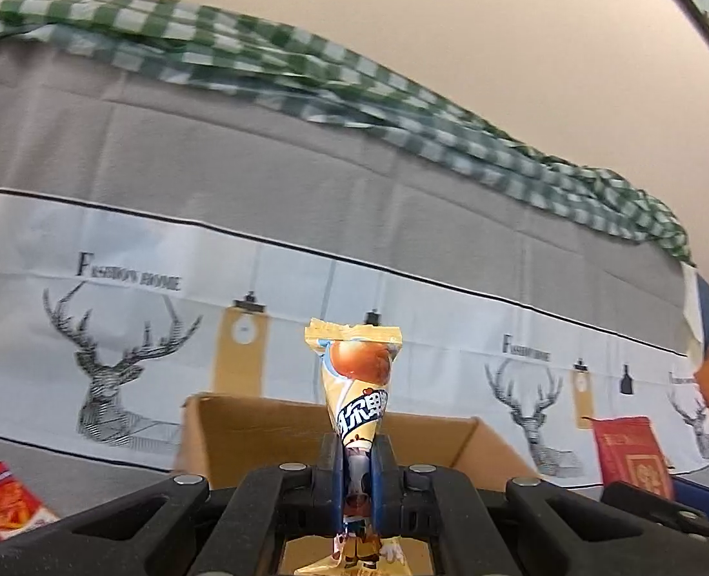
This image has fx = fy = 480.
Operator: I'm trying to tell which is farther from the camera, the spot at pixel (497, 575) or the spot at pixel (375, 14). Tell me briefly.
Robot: The spot at pixel (375, 14) is deeper.
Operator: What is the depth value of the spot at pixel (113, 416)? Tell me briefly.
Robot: Depth: 45.0 cm.
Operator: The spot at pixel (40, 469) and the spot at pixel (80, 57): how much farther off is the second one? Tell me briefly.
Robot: Something like 11.9 cm.
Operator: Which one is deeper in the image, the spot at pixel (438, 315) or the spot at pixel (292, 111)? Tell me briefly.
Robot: Probably the spot at pixel (438, 315).
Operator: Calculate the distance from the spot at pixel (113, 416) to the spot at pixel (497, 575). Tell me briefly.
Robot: About 48.8 cm.
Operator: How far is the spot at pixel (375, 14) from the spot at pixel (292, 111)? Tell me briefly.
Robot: I'd say 32.2 cm.
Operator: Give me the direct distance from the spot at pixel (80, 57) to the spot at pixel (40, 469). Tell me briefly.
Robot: Straight line: 45.1 cm.
